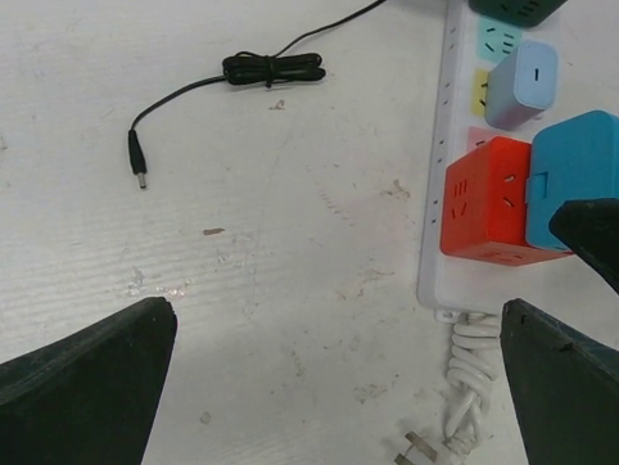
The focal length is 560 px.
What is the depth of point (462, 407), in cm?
37.2
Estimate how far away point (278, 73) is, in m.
0.354
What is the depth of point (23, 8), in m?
0.324
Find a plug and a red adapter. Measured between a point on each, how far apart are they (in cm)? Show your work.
Plug: at (522, 90), depth ≈ 33.4 cm
Red adapter: at (483, 229), depth ≈ 30.5 cm
Offset in the image plane ≈ 9.0 cm
Depth offset = 33.4 − 30.5 = 2.9 cm
Total distance = √(offset in the image plane² + depth offset²) = √(9.0² + 2.9²) = 9.5 cm
